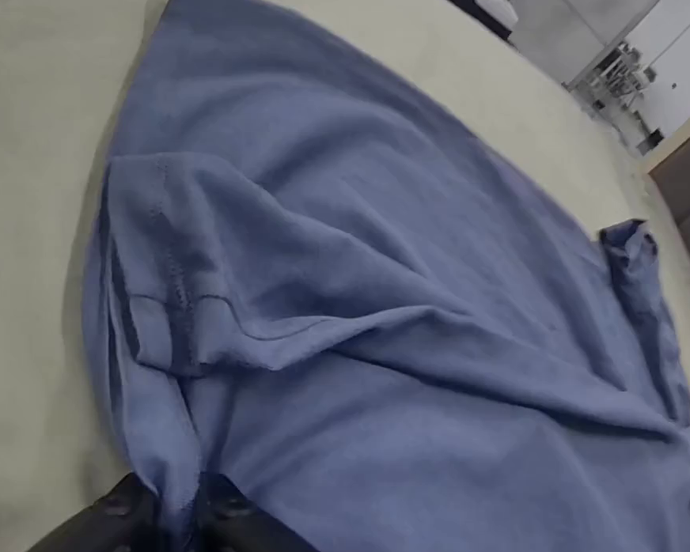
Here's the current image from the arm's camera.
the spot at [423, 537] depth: 15 centimeters.
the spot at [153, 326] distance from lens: 12 centimeters.
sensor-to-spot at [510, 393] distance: 21 centimeters.
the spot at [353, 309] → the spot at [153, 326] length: 8 centimeters.
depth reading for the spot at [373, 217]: 20 centimeters.
